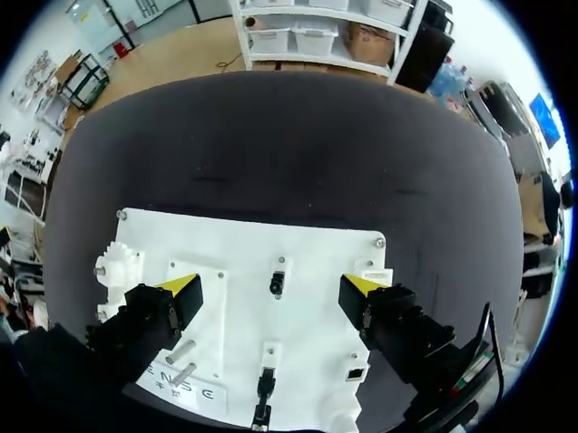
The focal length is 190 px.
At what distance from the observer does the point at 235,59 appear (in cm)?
111.1

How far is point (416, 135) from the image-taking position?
7.72 inches

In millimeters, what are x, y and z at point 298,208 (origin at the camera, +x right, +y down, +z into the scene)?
(9, -7, 177)

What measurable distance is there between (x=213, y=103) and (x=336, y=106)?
15.7 cm

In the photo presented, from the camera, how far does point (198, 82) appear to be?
21.6 cm

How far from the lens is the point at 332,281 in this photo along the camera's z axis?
6.10 inches

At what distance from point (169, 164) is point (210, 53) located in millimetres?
1782

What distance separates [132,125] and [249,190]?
0.798ft

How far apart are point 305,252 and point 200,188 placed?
0.396 ft

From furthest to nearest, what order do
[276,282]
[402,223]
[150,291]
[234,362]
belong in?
[402,223]
[234,362]
[276,282]
[150,291]

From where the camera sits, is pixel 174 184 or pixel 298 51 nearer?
pixel 174 184

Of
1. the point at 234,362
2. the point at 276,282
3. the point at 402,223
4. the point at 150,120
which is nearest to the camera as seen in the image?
the point at 276,282

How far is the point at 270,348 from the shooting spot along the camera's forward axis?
0.14 meters

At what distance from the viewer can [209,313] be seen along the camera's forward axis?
143mm

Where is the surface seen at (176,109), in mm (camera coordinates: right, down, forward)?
(-157, -152, 206)

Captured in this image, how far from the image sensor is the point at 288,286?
154 mm

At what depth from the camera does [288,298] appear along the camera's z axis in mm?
152

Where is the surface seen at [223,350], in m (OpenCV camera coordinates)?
(-0.059, 0.127, 0.140)

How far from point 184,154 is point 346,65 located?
1328 mm

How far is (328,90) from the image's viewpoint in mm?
209

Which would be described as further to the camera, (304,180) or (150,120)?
(150,120)

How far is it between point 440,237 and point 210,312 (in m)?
0.25

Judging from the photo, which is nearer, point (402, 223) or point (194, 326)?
point (194, 326)
